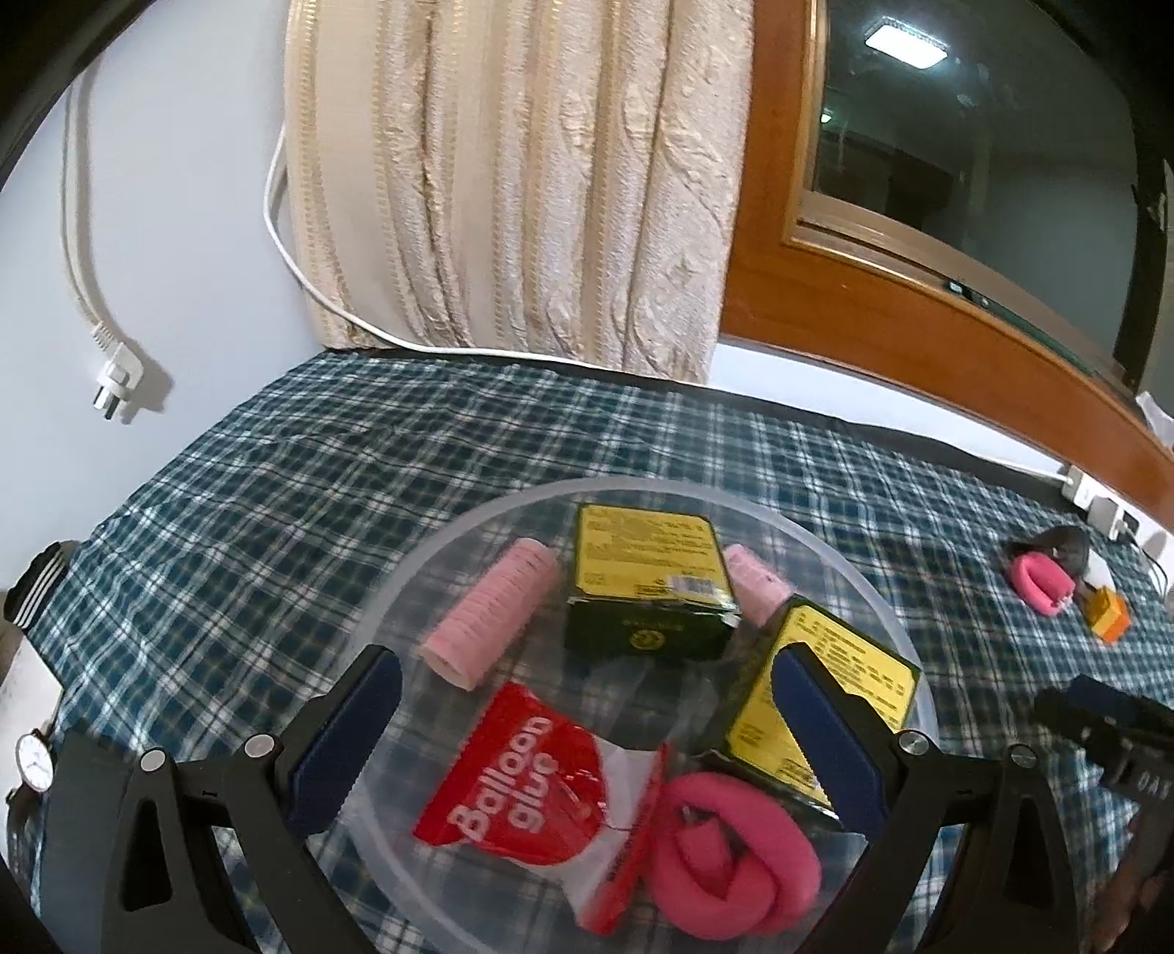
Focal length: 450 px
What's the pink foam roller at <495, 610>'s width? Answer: 3 cm.
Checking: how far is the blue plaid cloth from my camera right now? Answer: 19 cm.
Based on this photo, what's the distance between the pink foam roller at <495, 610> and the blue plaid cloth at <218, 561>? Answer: 18 cm.
